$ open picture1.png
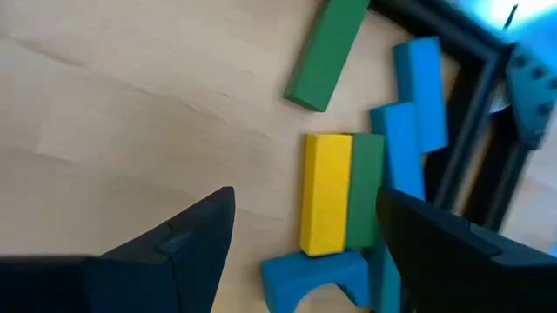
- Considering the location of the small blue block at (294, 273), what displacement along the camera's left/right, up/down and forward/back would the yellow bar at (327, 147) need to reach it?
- 2.0 cm to the left; 7.7 cm down; 0.1 cm forward.
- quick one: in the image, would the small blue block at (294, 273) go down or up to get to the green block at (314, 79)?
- Up.
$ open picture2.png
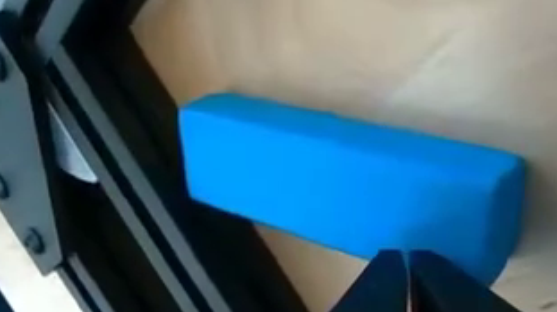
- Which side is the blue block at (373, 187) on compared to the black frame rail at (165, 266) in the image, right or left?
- Right.
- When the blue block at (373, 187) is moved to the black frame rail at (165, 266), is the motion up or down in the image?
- Down.
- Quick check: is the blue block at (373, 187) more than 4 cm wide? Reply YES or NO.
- NO.
